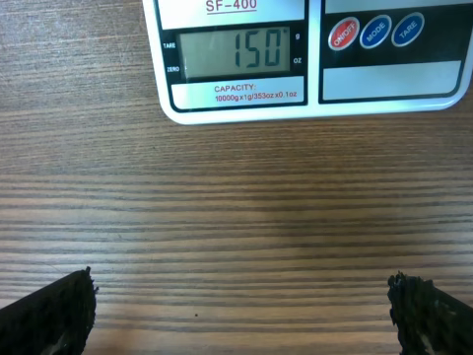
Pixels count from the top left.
Question: Measure the width of the display from the image. Reply in plain English.
Answer: The display measures 0.019 metres across.

Question: I'm curious how long the display is. Reply in plain English.
Answer: Judging from the image, the display is about 0.050 metres long.

Question: Guess how far the scale is from the lens. Reply in plain English.
Answer: The scale has a depth from the camera of 0.151 metres.

